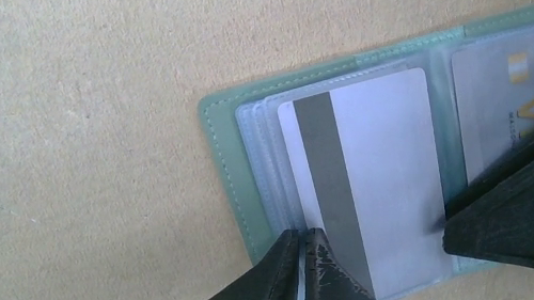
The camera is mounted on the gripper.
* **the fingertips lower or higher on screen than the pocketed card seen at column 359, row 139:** lower
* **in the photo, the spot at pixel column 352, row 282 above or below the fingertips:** below
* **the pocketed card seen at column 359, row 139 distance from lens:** 16 centimetres
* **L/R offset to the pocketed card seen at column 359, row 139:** 2 centimetres right
